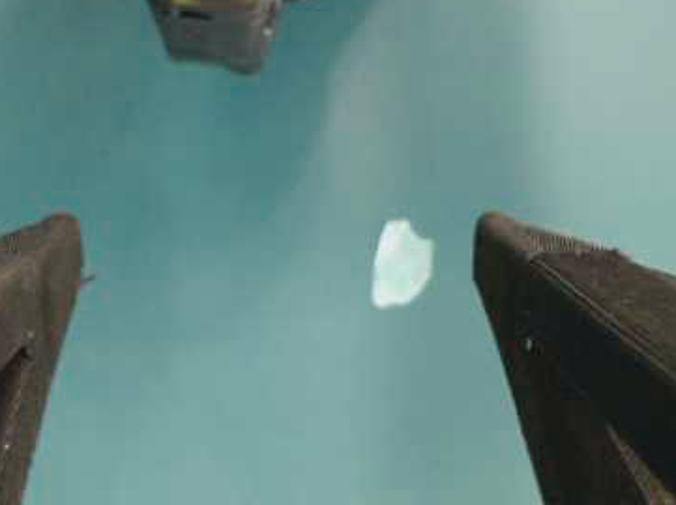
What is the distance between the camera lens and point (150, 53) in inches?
10.14

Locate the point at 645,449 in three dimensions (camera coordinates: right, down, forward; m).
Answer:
(0.029, 0.019, 0.117)

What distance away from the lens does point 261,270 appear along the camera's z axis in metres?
0.250

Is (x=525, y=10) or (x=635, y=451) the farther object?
(x=525, y=10)

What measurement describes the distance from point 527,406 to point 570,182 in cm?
11.5

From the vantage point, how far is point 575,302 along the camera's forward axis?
12.9cm

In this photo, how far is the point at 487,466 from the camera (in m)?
0.245

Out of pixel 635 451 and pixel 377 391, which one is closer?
pixel 635 451

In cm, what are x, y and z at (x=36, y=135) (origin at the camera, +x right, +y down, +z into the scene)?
(-6.5, -2.5, 25.4)

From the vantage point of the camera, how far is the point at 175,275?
0.250m

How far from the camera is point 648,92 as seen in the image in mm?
259

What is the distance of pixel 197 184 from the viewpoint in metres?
0.253

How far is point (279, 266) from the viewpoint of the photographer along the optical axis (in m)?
0.251

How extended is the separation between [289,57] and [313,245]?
0.138 ft

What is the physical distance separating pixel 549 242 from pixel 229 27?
76 millimetres

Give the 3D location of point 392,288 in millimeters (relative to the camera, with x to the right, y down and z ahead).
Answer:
(11, 8, 250)

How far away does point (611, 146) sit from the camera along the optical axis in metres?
0.256

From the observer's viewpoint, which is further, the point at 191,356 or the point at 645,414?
the point at 191,356

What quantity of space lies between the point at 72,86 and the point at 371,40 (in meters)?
0.066

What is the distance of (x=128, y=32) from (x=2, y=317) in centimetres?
14.3
